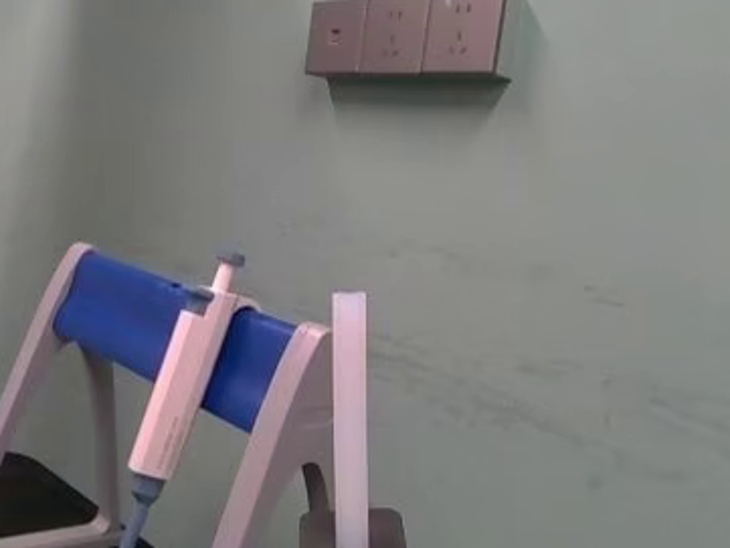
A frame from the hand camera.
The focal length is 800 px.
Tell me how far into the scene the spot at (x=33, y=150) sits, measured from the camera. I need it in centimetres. Approx. 140.7 centimetres
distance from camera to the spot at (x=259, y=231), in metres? Approx. 1.019 metres
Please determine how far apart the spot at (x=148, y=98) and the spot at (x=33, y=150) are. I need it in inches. Approx. 14.2 inches
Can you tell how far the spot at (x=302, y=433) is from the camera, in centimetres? Approx. 45.5 centimetres
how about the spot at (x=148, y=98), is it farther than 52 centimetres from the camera Yep
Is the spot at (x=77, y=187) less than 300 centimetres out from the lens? Yep
